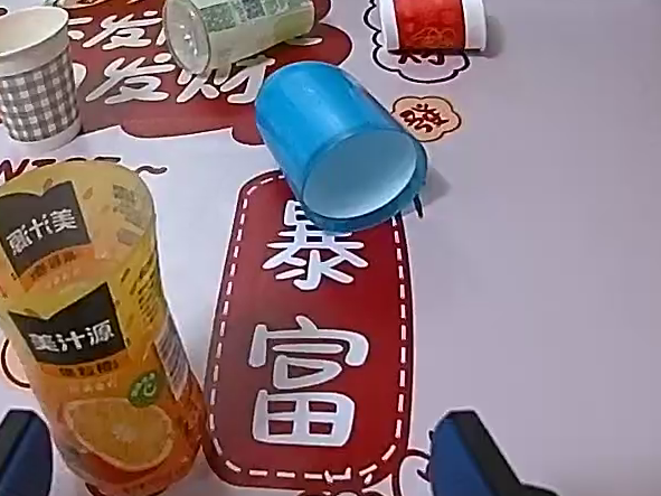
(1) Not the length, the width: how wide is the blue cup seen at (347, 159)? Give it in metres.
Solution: 0.065
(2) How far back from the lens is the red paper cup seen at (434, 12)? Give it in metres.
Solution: 0.475
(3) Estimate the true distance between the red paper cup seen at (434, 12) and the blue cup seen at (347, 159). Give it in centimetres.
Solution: 20.3
